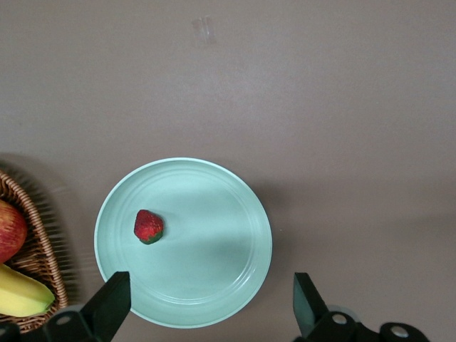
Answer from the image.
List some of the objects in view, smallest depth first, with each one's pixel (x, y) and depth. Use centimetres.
1. red apple: [13, 224], 28.5 cm
2. yellow banana: [21, 295], 29.2 cm
3. red strawberry: [149, 226], 30.0 cm
4. brown wicker basket: [36, 259], 32.6 cm
5. light green plate: [213, 256], 32.8 cm

